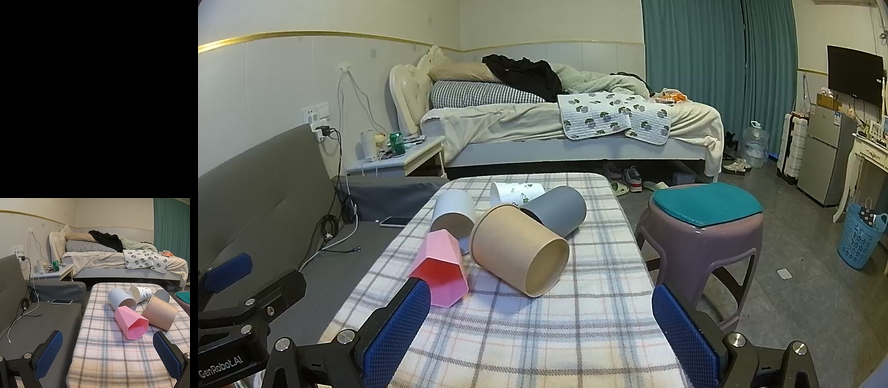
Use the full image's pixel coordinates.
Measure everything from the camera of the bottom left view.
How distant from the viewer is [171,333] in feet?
0.88

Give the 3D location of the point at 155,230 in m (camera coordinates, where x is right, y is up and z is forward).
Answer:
(1.614, 1.784, 2.477)

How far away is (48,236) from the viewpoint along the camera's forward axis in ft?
4.66

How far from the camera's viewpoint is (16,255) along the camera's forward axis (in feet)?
2.50

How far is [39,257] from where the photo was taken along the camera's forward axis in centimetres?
127.2

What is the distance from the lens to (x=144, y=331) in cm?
27.2

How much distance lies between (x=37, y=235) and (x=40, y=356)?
1468mm

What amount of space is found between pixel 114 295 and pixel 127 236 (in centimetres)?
281.0

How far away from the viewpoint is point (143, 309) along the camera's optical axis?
0.39 m

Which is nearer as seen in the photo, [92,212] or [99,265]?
[99,265]

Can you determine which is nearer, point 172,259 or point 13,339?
point 13,339

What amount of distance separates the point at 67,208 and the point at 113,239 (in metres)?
1.35

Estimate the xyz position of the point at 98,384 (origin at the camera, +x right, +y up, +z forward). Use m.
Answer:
(0.002, -0.175, 0.166)

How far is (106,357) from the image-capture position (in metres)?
0.23

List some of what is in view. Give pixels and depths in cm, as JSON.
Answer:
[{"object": "pink cup", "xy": [130, 324], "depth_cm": 24.7}, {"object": "table", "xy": [122, 367], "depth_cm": 19.8}]

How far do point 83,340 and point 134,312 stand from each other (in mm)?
156

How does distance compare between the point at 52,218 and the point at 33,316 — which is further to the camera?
the point at 52,218

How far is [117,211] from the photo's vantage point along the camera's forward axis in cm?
237.5
